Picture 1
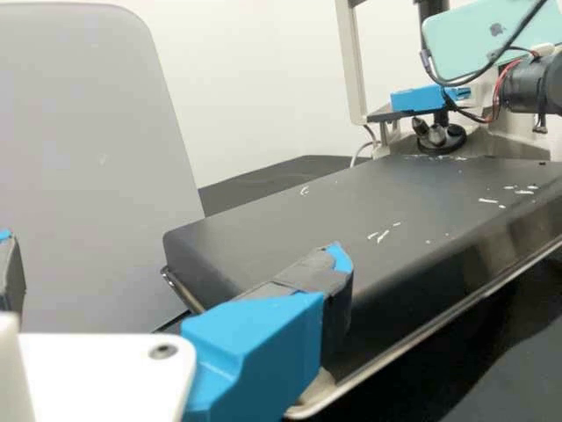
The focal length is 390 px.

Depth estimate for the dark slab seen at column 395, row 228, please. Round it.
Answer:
About 34 cm
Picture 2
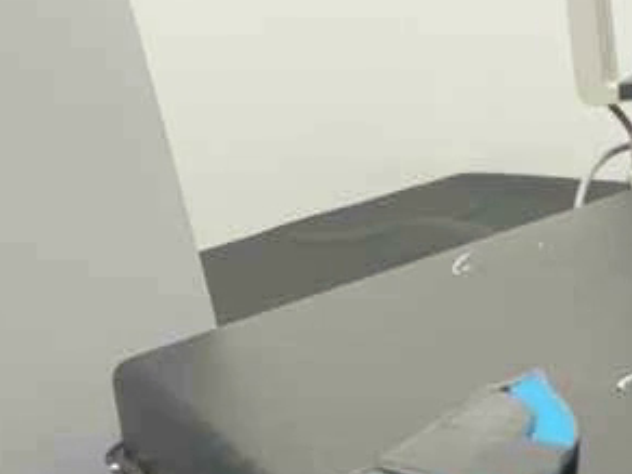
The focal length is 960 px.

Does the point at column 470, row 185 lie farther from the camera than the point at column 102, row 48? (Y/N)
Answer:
Y
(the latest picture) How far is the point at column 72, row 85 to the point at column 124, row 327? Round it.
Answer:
About 12 cm
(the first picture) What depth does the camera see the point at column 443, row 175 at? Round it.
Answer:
About 44 cm
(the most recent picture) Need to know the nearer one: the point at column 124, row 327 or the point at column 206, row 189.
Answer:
The point at column 124, row 327
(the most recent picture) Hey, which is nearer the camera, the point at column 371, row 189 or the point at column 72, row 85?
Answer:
The point at column 72, row 85
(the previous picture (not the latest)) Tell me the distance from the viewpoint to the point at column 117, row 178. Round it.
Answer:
About 45 cm
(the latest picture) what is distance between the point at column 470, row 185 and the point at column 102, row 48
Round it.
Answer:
About 102 cm
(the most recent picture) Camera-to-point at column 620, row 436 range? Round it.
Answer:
About 28 cm
